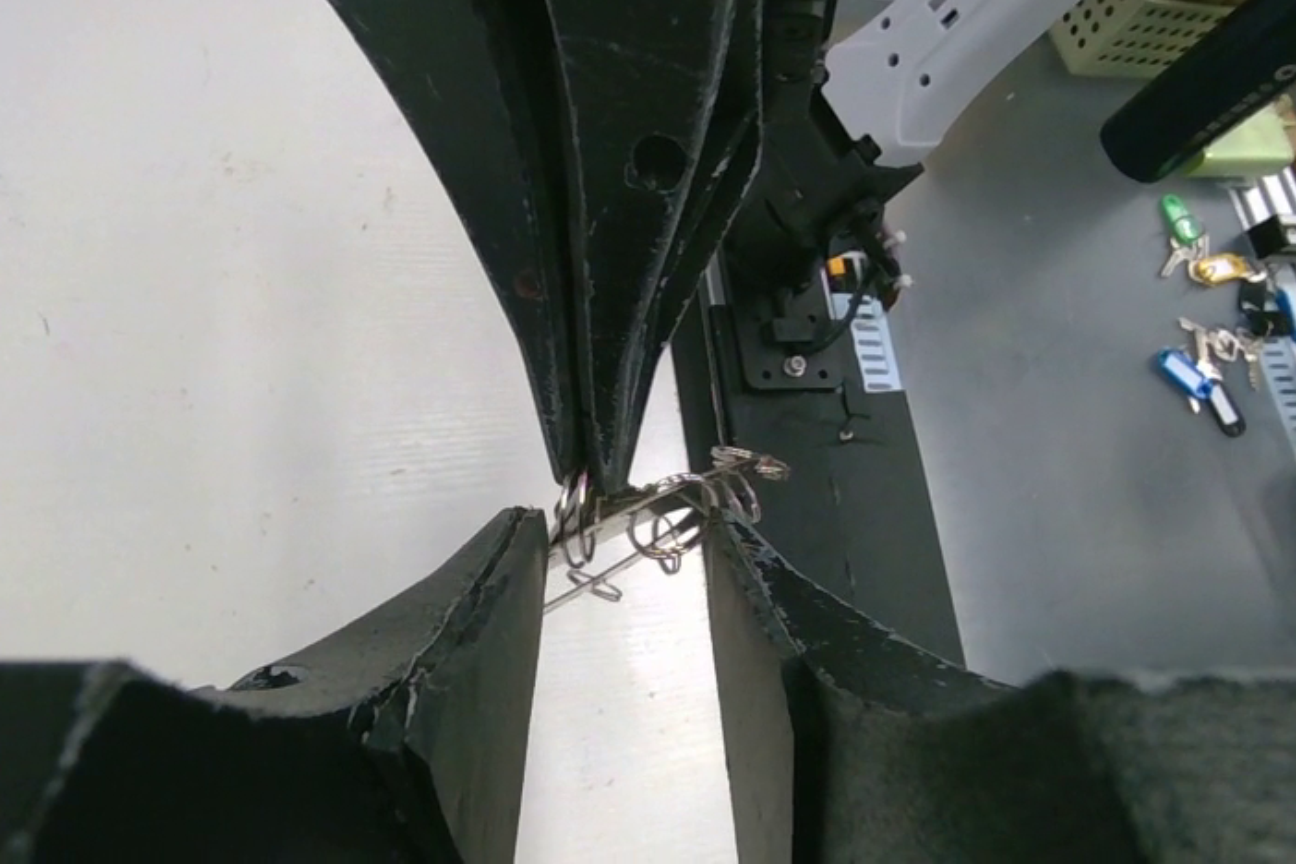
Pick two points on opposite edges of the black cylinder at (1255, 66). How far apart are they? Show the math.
True size: about 6.5 cm
Endpoints: (1224, 23), (1276, 95)
Apparent size = sqrt((1276 - 1224)^2 + (95 - 23)^2) = 89 px
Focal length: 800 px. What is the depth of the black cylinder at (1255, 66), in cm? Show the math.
Depth = focal length * true size / apparent size = 800 * 6.5 / 89 = 58.4 cm
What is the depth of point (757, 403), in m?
0.51
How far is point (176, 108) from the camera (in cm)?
48.0
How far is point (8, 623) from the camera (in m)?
0.37
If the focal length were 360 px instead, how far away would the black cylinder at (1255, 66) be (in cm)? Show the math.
Depth = focal length * true size / apparent size = 360 * 6.5 / 89 = 26.3 cm
